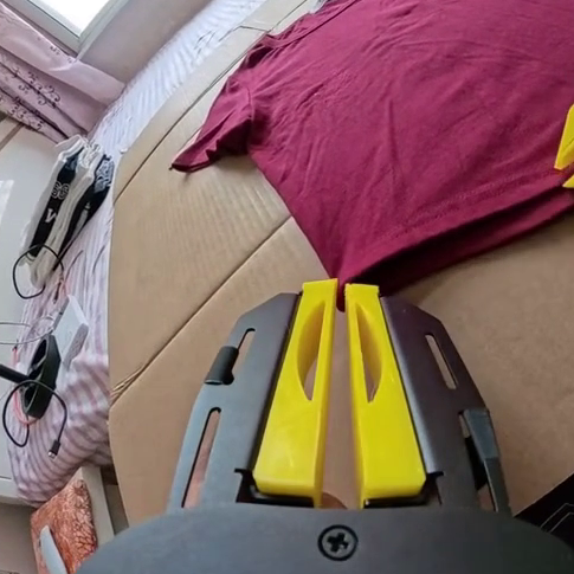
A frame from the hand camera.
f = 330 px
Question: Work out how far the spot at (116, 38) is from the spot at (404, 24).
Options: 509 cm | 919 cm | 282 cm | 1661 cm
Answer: 282 cm

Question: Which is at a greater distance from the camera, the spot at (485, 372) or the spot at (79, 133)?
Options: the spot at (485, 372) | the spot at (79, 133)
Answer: the spot at (79, 133)

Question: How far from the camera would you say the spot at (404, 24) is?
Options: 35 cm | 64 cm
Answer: 35 cm

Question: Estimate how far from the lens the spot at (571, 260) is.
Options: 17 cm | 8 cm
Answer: 17 cm

